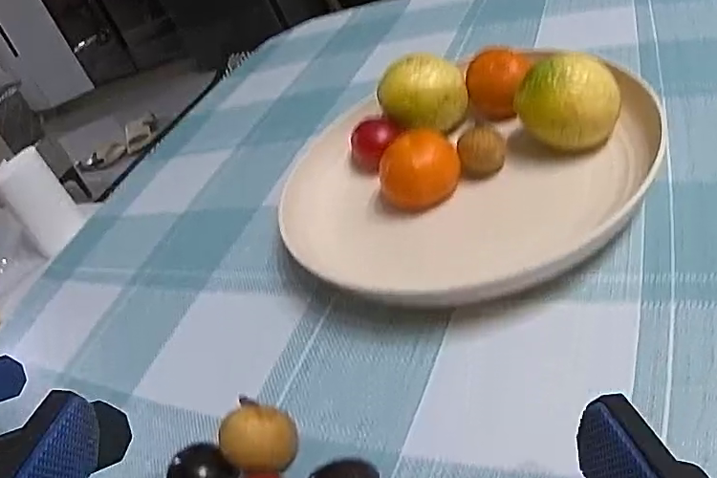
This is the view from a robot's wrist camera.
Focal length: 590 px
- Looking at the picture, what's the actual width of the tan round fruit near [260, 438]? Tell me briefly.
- 0.029 meters or so.
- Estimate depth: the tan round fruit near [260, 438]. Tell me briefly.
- Depth: 0.196 meters.
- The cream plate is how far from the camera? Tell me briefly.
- Around 0.258 meters.
